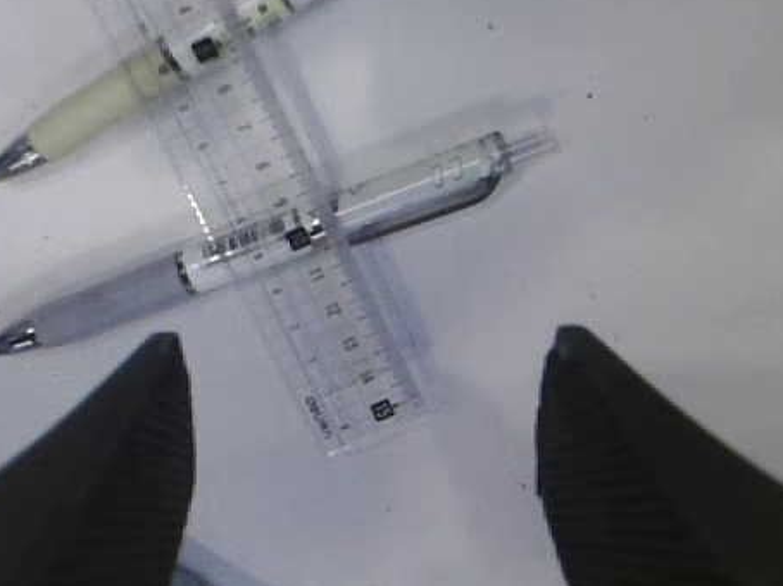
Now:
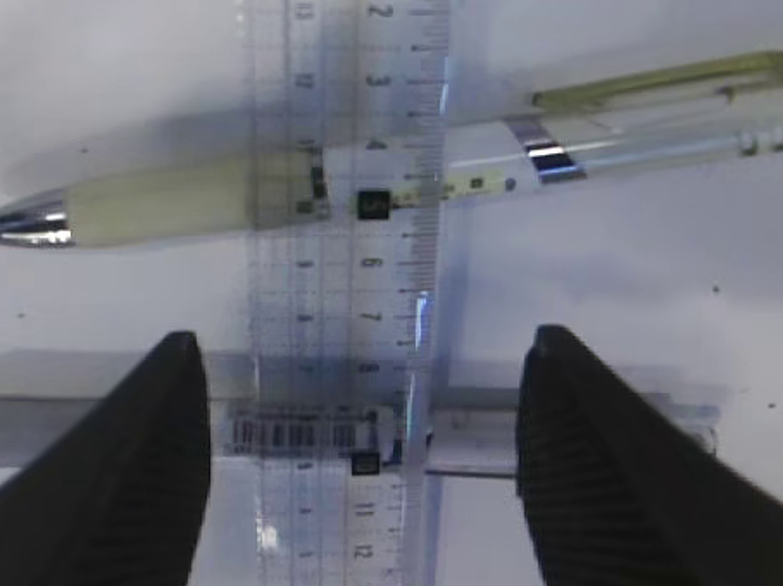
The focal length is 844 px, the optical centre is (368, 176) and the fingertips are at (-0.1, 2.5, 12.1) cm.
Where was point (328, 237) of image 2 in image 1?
[187, 83]
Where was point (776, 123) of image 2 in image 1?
out of view
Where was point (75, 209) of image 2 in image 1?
[34, 136]
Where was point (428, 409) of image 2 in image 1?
[320, 181]
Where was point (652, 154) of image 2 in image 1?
out of view
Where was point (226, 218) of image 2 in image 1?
[120, 97]
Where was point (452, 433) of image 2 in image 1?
[352, 198]
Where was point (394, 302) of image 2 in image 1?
[253, 111]
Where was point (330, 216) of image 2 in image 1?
[182, 68]
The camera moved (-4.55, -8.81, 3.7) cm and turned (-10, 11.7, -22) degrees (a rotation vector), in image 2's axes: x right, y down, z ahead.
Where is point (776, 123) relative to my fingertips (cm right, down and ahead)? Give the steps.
In image 1: out of view, so can't triangulate
Depth: about 13.2 cm
Right of the camera = (x - centre x) * depth / focal length = (776 - 368) * 13.2 / 844 = 6.4 cm
Down from the camera = (y - centre y) * depth / focal length = (123 - 176) * 13.2 / 844 = -0.8 cm
Offset = (right, down, depth) - fingertips = (6.4, -0.8, 13.2) - (-0.1, 2.5, 12.1) = (6.5, -3.3, 1.1) cm
Is that point where the fingertips would close? no
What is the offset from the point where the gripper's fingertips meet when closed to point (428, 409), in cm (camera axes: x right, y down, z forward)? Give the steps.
In image 1: (320, 181)
Lens distortion: small
Corrected for the turn = (320, 181) rotated by (10, -11.7, 22) degrees = (175, -20)
Shift in y = -20 - 409 = -429 px
Pixels from centre = -20 - 176 = -196 px
Depth = (focal length * move down - pixels from centre * move ahead) / shift = (844 * (-8.81) - (-196) * 3.7) / (-429) = (-7435.64 - (-725.2)) / (-429) = -6710.44 / (-429) = 15.6 cm
Right of the camera = (x - centre x) * depth / focal length = (428 - 368) * 15.6 / 844 = 1.1 cm
Down from the camera = (y - centre y) * depth / focal length = (409 - 176) * 15.6 / 844 = 4.3 cm
Offset = (right, down, depth) - fingertips = (1.1, 4.3, 15.6) - (-0.1, 2.5, 12.1) = (1.2, 1.8, 3.5) cm
Is that point where the fingertips would close? no
